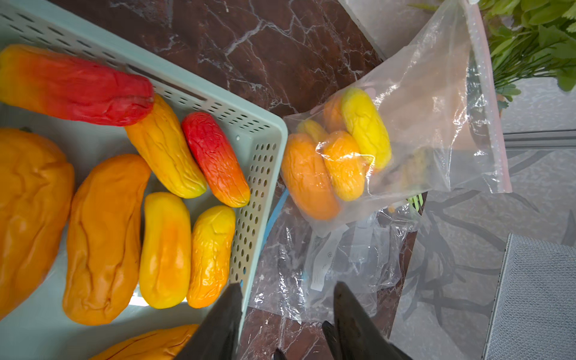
<question>Do you know how wide the mango is (centimetres)? Format: JSON</question>
<answer>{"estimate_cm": 4.5}</answer>
<question>From the camera, how far is the mango (centimetres)? Format: JSON</question>
<answer>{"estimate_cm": 24.0}</answer>
